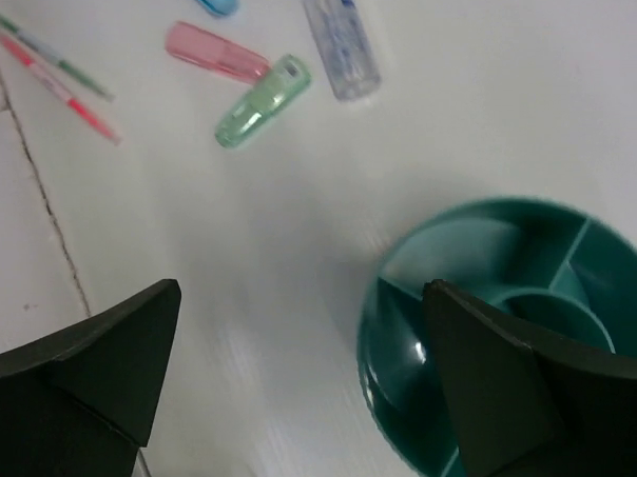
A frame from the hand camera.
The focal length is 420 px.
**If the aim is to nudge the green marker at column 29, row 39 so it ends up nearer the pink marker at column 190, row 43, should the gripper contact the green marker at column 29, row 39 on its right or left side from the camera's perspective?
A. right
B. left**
B

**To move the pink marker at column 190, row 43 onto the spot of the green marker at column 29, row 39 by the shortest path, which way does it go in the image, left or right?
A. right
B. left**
B

